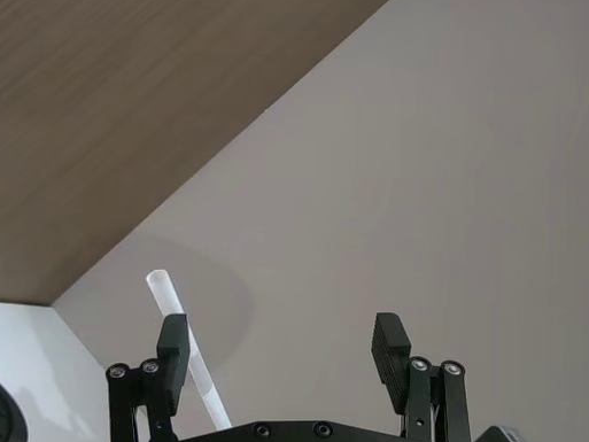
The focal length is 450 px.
Q1. Please tell me the depth of the point at (527, 153) as seen from the camera. Don't use digits.
A1. seventy-two centimetres

Q2. Estimate depth: the point at (526, 270). Don't use digits.
A2. seventy centimetres

Q3. i need the depth for the point at (95, 377)
Don't use digits.
A3. sixty-seven centimetres

Q4. Which is at less depth: the point at (29, 99) or the point at (574, 346)?
A4. the point at (29, 99)

Q5. Give me the range from the camera to the point at (54, 26). Don't use digits.
A5. thirty-five centimetres

Q6. Estimate the true distance between the point at (527, 153) and the point at (54, 26). Don't use digits.
A6. sixty-six centimetres

